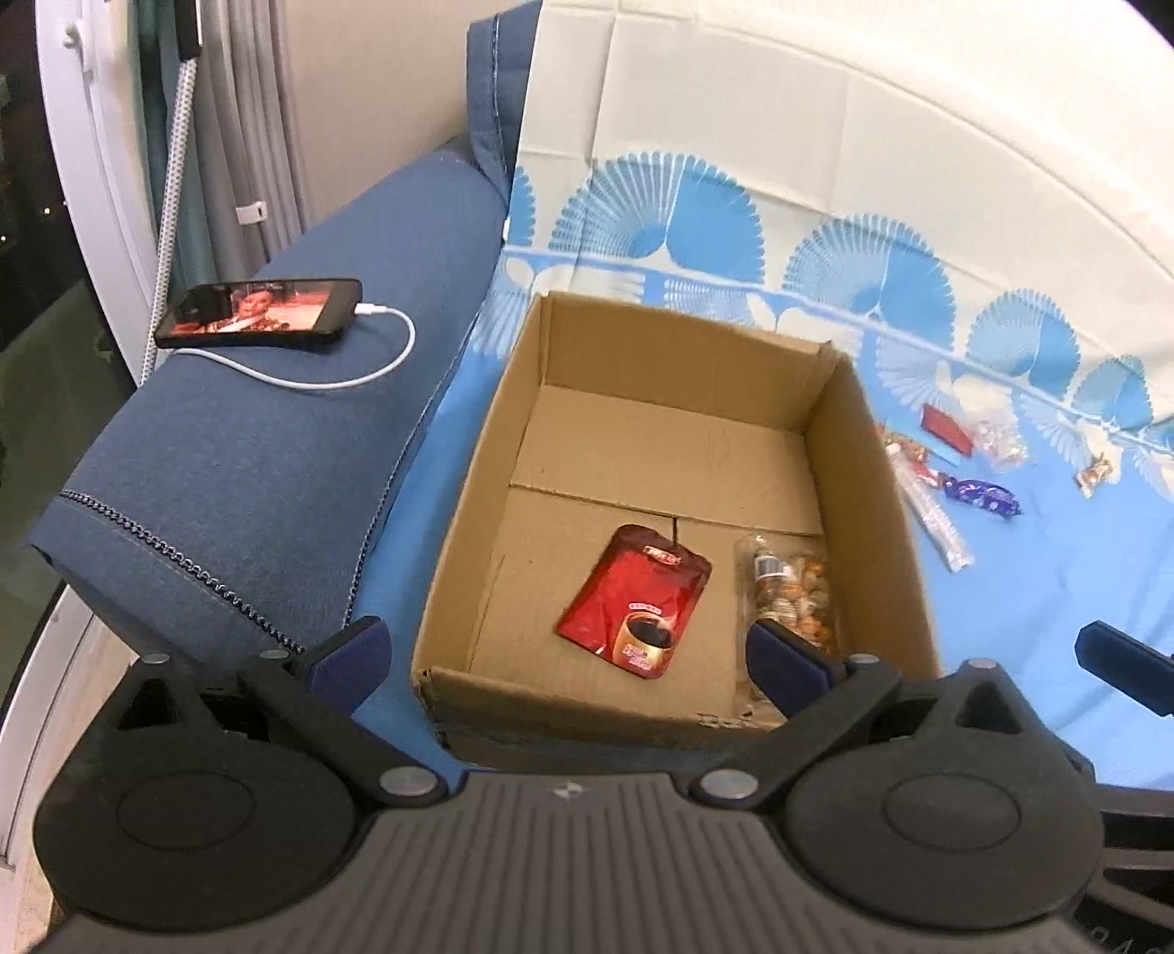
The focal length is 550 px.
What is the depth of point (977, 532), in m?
0.479
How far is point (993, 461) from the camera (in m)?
0.552
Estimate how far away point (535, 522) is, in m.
0.419
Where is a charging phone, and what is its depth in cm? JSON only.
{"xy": [295, 312], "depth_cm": 34.2}
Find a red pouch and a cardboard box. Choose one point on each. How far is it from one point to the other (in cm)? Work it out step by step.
Red pouch: at (629, 614), depth ~ 36.3 cm
Cardboard box: at (698, 432), depth ~ 50.4 cm
Gap in the image plane ~ 16.0 cm
Depth gap = 50.4 - 36.3 = 14.1 cm
Distance = sqrt(gap in the image plane**2 + depth gap**2) = sqrt(16.0**2 + 14.1**2) = 21.3 cm
